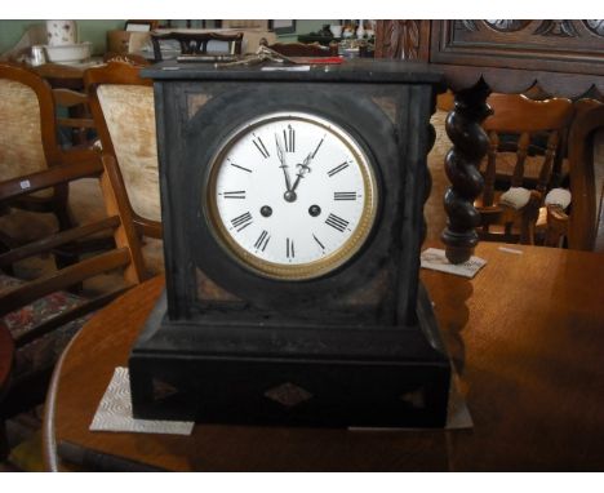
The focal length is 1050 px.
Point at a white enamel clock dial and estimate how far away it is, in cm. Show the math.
Location: (291, 196)
Edge pixels: (209, 174), (373, 218)
Span in the image = sqrt((373 - 209)^2 + (218 - 174)^2) = 170 px
Physical span ≈ 13.9 cm
Distance from the camera = focal length * physical span / span in the image = 1050 * 13.9 / 170 = 85.9 cm
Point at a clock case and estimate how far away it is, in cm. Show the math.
Location: (294, 323)
Edge pixels: (289, 423), (300, 72)
Span in the image = sqrt((300 - 289)^2 + (423 - 72)^2) = 351 px
Physical span ≈ 29.4 cm
Distance from the camera = focal length * physical span / span in the image = 1050 * 29.4 / 351 = 87.9 cm
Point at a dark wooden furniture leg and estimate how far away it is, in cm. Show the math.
Location: (465, 171)
Edge pixels: (457, 262), (480, 79)
Span in the image = sqrt((480 - 457)^2 + (262 - 79)^2) = 184 px
Physical span ≈ 20.7 cm
Distance from the camera = focal length * physical span / span in the image = 1050 * 20.7 / 184 = 118.1 cm
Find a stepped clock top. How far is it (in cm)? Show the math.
Location: (301, 71)
Edge pixels: (141, 74), (443, 76)
Span in the image = sqrt((443 - 141)^2 + (76 - 74)^2) = 302 px
Physical span ≈ 23.6 cm
Distance from the camera = focal length * physical span / span in the image = 1050 * 23.6 / 302 = 82.1 cm
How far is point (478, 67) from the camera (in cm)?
90.5
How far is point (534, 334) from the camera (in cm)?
103.2
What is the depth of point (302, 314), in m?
0.88
